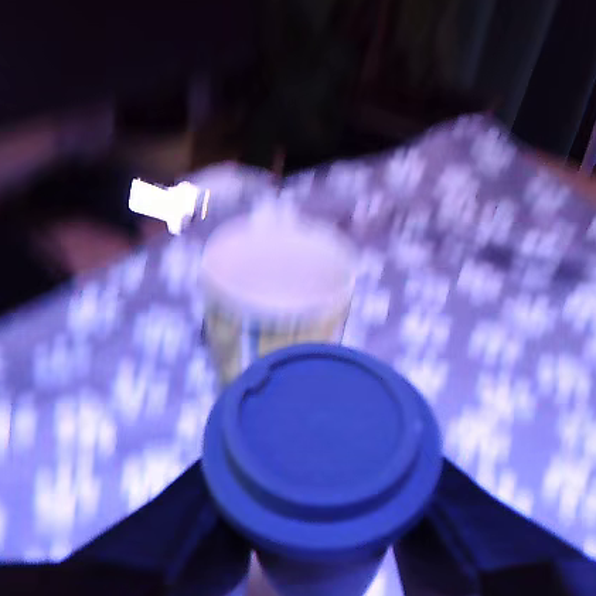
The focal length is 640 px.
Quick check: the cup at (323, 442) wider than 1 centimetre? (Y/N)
Y
